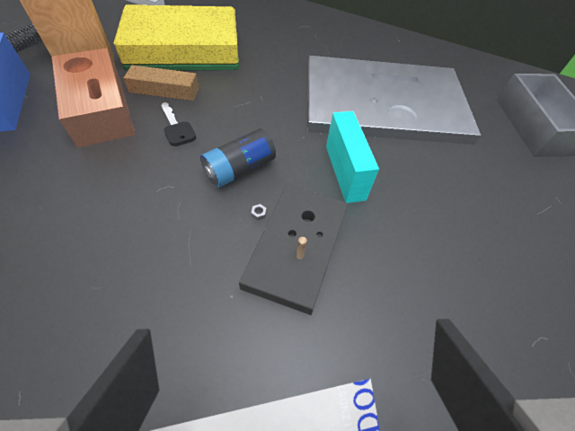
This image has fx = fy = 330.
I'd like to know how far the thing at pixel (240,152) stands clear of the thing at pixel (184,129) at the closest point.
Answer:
Approx. 3cm.
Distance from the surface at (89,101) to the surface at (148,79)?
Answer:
Approx. 6cm.
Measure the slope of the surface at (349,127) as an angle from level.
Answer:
Approx. 0 deg.
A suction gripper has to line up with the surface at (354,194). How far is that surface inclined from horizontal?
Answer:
Approx. 90 deg.
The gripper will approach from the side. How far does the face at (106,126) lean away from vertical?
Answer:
Approx. 0 deg.
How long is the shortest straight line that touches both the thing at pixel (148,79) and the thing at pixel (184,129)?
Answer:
Approx. 1cm.
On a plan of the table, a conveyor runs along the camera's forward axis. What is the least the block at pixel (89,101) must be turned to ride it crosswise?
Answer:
Approx. 66 deg.
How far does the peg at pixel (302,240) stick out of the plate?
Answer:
Approx. 2cm.
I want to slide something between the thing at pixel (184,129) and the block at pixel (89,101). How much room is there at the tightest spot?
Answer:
Approx. 2cm.
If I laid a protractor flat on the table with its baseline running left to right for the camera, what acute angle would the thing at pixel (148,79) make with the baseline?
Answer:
Approx. 6 deg.
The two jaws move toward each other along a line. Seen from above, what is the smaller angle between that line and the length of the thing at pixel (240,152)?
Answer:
Approx. 37 deg.
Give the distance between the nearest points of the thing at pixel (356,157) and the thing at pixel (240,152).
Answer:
Approx. 5cm.
